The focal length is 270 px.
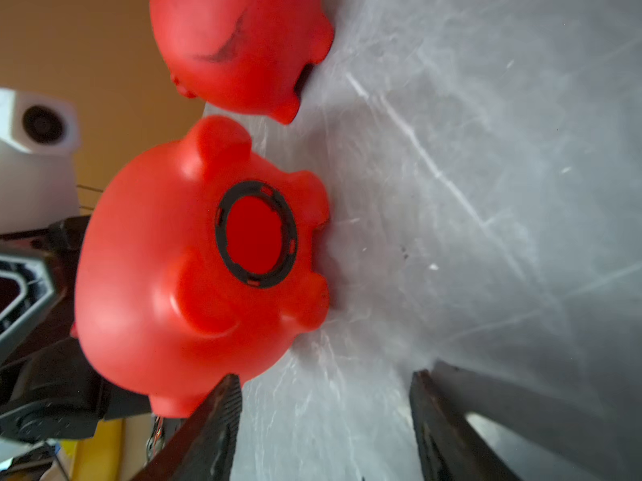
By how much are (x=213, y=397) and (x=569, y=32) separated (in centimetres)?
14.8

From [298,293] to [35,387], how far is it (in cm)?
31.5

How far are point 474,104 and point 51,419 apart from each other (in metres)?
0.409

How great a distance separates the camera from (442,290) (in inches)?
3.82

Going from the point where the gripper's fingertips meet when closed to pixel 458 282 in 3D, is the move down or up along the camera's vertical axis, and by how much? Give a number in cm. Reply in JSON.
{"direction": "up", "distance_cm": 3.5}

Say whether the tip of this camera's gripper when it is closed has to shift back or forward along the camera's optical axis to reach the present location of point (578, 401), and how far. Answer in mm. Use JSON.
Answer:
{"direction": "back", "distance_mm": 30}

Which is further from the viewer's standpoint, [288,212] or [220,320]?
[288,212]

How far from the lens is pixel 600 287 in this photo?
6.6cm

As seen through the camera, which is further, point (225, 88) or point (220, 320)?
point (225, 88)

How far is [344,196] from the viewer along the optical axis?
14.8 centimetres

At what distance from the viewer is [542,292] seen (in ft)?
0.245

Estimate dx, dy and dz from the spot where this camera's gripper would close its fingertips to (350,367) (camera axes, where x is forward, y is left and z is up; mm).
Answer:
(29, -11, -6)

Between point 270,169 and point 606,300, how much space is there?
12.3 centimetres

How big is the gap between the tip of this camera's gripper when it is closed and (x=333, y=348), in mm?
40

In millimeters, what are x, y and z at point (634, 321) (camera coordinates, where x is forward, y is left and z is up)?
(61, -72, -17)

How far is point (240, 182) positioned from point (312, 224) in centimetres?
4.4

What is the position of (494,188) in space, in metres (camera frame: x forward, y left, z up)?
(0.089, -0.058, 0.016)

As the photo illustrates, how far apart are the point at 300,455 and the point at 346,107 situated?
0.181 m

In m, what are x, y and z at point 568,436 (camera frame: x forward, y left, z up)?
(0.067, -0.061, -0.045)

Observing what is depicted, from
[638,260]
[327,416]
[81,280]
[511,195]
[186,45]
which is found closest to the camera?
[638,260]

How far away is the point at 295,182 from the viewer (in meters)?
0.138

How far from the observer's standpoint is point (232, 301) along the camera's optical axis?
108 millimetres

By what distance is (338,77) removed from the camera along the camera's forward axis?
173mm

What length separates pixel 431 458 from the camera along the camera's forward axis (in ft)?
0.267

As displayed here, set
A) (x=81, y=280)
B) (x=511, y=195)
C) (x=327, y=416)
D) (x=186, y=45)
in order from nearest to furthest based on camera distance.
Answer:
(x=511, y=195), (x=81, y=280), (x=327, y=416), (x=186, y=45)

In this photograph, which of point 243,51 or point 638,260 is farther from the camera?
point 243,51

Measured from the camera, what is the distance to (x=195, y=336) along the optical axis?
99 millimetres
